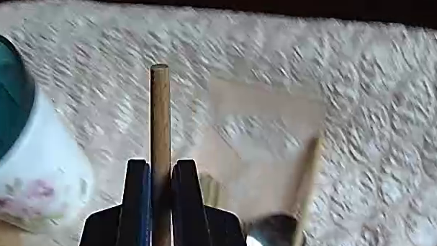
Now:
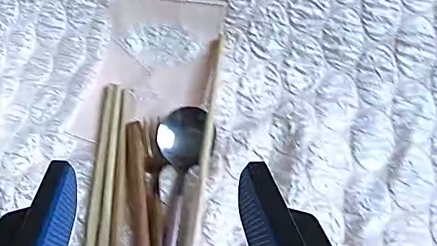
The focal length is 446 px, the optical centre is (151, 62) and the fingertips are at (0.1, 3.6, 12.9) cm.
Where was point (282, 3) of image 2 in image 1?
[385, 105]
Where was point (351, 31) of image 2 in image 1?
out of view
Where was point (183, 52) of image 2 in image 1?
[281, 147]
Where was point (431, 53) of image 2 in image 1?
out of view
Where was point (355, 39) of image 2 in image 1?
out of view
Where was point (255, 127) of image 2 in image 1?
[343, 237]
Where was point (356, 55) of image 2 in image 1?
out of view
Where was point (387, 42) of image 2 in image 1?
out of view
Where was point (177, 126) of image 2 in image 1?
[266, 240]
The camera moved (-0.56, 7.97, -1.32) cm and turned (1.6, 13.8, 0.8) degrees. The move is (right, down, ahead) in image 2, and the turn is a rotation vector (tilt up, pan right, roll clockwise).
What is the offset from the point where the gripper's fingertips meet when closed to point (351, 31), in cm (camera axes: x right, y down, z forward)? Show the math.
Same point in image 1: out of view, so can't triangulate
Depth by eye ≈ 29.6 cm
Right of the camera ≈ 14.4 cm
Down from the camera ≈ -2.3 cm
From the fingertips = (right, down, depth) - fingertips = (14.4, -2.3, 29.6) - (0.1, 3.6, 12.9) = (14.3, -5.9, 16.7) cm
Between the fingers? no
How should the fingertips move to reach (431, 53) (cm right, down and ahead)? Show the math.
Same point in image 1: out of view, so can't triangulate
Depth by eye ≈ 26.9 cm
Right of the camera ≈ 19.8 cm
Down from the camera ≈ -0.7 cm
From the fingertips = (right, down, depth) - fingertips = (19.8, -0.7, 26.9) - (0.1, 3.6, 12.9) = (19.7, -4.3, 14.0) cm
Between the fingers? no
